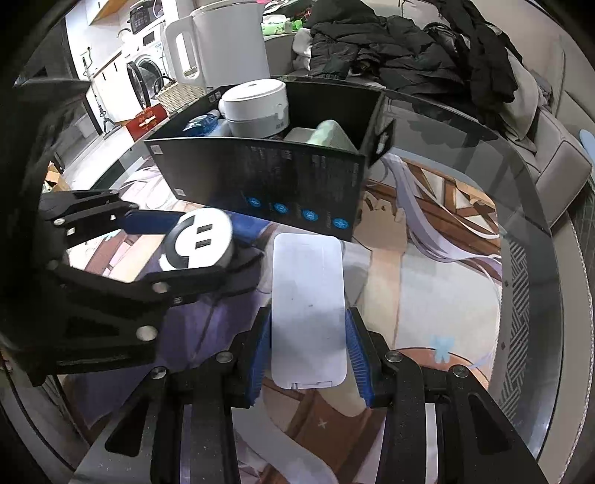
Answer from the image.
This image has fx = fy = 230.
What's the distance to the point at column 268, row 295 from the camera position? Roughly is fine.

The point at column 268, row 295 sits about 14 centimetres away.

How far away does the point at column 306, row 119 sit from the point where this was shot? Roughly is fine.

Depth: 20 centimetres.

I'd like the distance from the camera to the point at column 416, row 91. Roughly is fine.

49 centimetres.

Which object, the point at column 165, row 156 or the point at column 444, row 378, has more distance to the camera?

The point at column 165, row 156, it's more distant.

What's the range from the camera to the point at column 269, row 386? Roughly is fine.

I'd estimate 11 centimetres.

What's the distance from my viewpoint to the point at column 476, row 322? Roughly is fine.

It's roughly 12 centimetres from the lens.

